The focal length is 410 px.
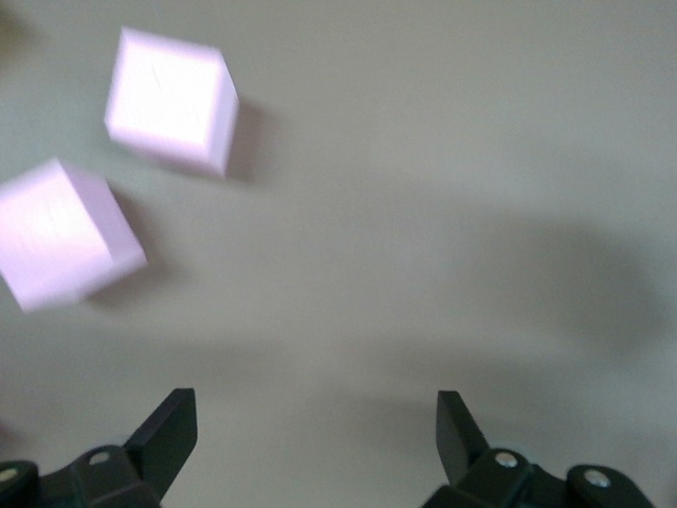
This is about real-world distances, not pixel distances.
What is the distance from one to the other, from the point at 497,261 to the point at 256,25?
0.26m

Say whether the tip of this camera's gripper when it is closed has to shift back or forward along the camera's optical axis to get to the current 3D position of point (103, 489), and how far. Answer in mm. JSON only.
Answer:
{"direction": "back", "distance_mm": 76}

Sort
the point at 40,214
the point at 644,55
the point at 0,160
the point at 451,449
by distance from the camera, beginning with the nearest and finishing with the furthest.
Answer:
1. the point at 451,449
2. the point at 40,214
3. the point at 0,160
4. the point at 644,55

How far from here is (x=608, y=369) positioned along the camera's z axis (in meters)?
0.34

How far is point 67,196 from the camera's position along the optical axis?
239 mm

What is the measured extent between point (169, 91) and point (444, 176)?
8.01 inches

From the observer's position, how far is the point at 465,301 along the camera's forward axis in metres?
0.33

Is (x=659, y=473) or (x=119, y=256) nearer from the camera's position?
(x=119, y=256)

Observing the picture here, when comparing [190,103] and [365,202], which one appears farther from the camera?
[365,202]

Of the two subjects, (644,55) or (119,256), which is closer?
(119,256)

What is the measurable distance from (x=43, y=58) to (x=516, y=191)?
36.9cm

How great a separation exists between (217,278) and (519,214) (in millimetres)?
243

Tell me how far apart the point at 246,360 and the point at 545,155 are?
287 millimetres

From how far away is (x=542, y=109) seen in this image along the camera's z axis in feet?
1.08

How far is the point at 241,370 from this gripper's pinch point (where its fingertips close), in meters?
0.16

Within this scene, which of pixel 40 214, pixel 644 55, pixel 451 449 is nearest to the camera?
pixel 451 449

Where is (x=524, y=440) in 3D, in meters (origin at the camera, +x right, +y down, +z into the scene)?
(0.148, 0.148, 0.330)

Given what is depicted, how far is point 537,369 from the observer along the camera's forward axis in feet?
1.08

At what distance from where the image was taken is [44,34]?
294mm

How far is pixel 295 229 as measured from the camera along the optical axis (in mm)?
312

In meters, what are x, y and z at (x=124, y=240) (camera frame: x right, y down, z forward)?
(-0.143, -0.012, 0.268)

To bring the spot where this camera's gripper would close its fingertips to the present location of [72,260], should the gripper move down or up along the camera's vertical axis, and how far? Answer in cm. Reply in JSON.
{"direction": "up", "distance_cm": 6.1}

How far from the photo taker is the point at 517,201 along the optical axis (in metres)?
0.33

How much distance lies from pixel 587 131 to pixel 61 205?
1.265 feet

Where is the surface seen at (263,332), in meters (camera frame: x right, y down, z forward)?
(-0.059, 0.056, 0.310)

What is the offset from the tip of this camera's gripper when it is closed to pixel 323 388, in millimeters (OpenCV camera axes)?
(-4, 38, 150)

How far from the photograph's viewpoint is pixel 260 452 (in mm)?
309
